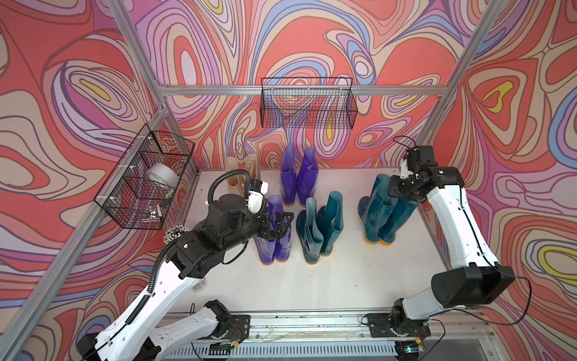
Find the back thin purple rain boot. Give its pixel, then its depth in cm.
(288, 172), 85.4 cm
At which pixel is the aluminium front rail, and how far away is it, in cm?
(270, 334), 74.2 cm
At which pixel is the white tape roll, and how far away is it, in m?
(162, 173), 0.752 m
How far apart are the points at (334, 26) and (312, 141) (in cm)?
48.7
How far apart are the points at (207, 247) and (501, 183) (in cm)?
87.8
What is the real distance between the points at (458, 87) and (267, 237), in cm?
96.4
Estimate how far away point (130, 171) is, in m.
0.722
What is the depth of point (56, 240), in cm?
53.3
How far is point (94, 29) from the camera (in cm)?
63.1
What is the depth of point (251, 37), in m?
0.793
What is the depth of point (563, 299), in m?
0.542
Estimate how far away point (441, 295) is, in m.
0.473
